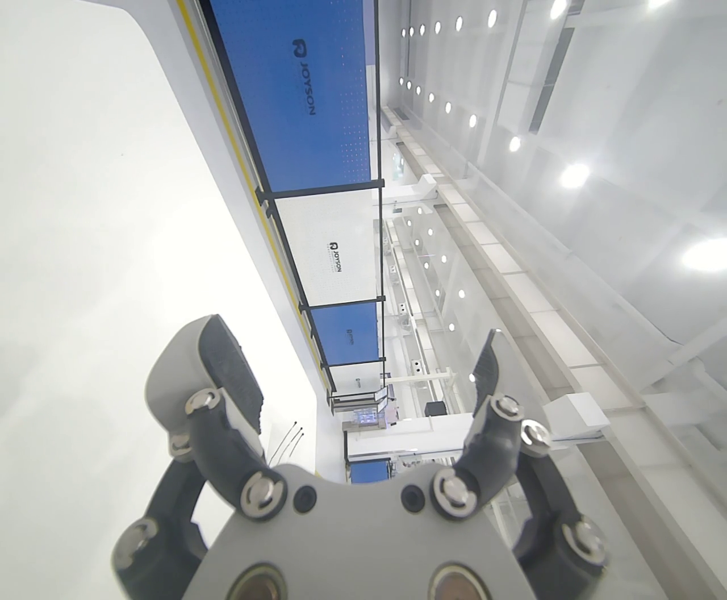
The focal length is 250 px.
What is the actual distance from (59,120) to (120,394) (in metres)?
0.208

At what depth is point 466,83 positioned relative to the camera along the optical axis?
4381 millimetres

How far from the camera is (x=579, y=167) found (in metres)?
2.727

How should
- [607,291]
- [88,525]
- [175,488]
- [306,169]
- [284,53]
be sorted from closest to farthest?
1. [175,488]
2. [88,525]
3. [284,53]
4. [306,169]
5. [607,291]

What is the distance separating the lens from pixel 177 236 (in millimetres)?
290

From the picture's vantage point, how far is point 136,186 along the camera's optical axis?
23.6cm

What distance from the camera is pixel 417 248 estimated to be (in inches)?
232.04

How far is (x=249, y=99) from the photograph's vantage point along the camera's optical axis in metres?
1.145

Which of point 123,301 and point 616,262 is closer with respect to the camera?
point 123,301

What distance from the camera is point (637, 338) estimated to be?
2420mm

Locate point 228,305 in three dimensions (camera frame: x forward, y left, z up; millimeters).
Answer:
(399, 199, -6)

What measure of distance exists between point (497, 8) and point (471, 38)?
0.634 metres

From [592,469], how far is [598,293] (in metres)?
1.860

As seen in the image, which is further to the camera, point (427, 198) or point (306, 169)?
point (427, 198)

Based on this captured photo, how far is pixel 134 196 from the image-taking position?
23.4 cm

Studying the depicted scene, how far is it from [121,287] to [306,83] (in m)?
1.281

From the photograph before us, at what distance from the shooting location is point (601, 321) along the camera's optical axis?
8.924 ft

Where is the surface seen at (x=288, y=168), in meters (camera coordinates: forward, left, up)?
(1.324, 0.347, 0.702)

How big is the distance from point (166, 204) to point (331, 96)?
1.166 metres

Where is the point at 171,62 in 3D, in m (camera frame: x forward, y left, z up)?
(1.189, 0.860, 1.129)

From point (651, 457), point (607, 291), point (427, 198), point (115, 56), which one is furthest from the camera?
point (427, 198)

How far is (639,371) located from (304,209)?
340.5 centimetres

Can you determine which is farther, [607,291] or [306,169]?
[607,291]
